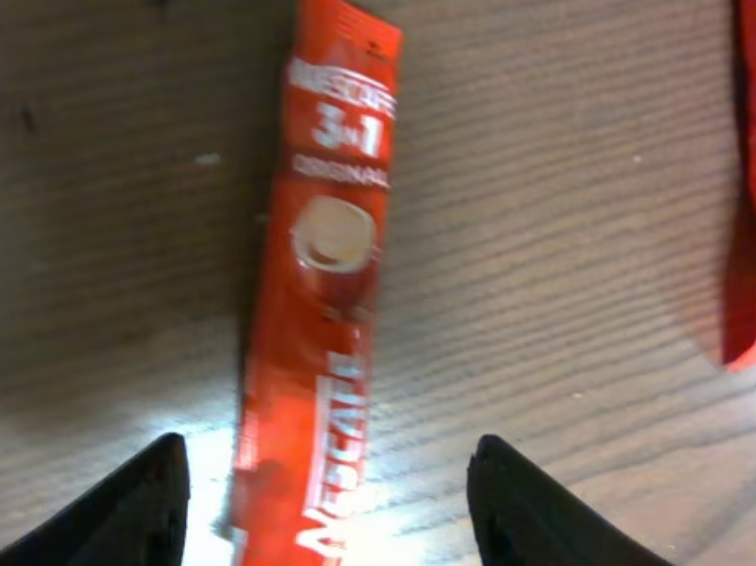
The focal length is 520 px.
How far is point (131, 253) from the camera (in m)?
0.118
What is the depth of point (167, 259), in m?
0.120
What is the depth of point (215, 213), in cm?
12.1
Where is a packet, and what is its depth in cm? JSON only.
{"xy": [298, 465], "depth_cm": 10.7}
